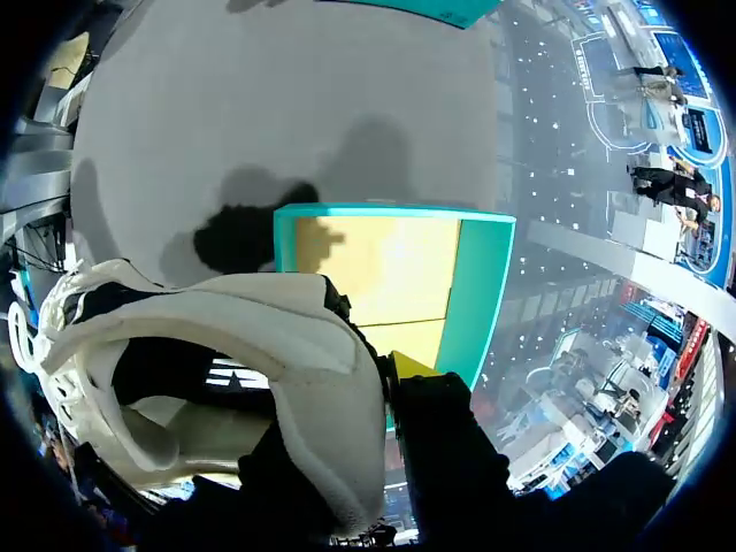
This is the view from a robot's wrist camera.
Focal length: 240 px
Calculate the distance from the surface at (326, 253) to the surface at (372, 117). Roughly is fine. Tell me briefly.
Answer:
Around 23 cm, point to point.
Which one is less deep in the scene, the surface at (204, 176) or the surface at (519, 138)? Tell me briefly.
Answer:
The surface at (204, 176) is closer to the camera.
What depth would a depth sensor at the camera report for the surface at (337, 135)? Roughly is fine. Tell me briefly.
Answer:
It's 33 cm away.
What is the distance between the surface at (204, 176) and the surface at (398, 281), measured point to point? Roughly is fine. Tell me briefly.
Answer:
38 cm or so.
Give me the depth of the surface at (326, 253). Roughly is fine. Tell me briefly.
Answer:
Roughly 38 cm from the viewpoint.
